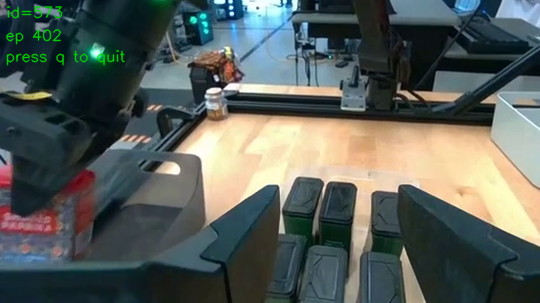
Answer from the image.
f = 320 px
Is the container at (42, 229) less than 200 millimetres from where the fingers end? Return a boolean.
False
